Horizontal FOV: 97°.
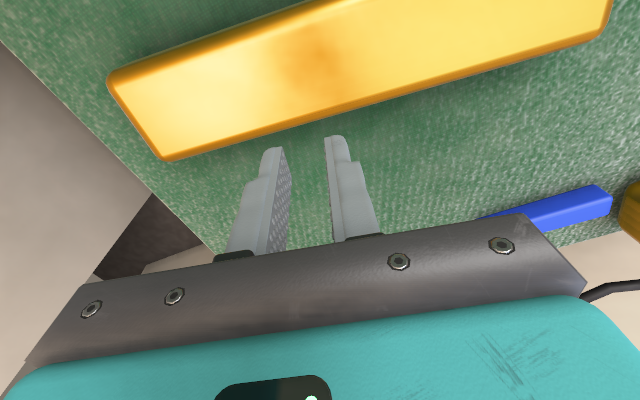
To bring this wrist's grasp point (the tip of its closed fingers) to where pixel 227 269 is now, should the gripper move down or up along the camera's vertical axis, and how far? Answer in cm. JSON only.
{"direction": "down", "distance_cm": 3.9}

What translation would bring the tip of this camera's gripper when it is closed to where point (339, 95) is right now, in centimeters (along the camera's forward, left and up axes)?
(6.5, -2.2, 5.7)

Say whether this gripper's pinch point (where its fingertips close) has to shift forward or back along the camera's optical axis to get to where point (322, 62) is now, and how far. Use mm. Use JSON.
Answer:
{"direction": "forward", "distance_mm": 50}

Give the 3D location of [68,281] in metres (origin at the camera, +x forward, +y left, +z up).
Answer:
(0.803, 0.710, -0.230)

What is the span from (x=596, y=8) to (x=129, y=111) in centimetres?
33.4

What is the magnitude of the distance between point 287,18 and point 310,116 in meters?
0.067

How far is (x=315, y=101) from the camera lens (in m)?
0.218

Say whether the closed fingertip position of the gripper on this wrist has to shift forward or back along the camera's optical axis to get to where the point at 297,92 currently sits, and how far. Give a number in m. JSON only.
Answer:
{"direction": "forward", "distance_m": 0.062}

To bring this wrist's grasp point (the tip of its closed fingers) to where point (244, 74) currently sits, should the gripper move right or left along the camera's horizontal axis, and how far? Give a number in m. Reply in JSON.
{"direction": "left", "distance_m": 0.047}

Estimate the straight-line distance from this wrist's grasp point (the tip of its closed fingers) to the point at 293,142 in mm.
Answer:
148

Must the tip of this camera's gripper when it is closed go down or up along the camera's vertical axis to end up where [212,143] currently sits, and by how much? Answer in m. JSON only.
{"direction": "up", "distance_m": 0.025}

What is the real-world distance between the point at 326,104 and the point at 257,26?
7.0cm

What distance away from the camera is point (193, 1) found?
21.9cm

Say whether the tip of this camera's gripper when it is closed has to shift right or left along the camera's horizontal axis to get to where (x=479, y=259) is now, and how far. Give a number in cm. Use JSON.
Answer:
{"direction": "right", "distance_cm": 3.8}

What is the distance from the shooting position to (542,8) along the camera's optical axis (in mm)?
186

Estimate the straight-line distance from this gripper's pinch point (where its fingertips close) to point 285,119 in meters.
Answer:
0.088

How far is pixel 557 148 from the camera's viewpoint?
1.003 ft

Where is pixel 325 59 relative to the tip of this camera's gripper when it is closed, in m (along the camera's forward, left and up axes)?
(0.049, -0.011, 0.077)

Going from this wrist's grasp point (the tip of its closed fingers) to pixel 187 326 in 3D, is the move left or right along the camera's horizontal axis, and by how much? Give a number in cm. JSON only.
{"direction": "left", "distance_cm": 2.0}

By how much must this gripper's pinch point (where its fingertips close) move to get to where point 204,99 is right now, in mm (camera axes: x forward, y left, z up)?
(64, 80, 54)
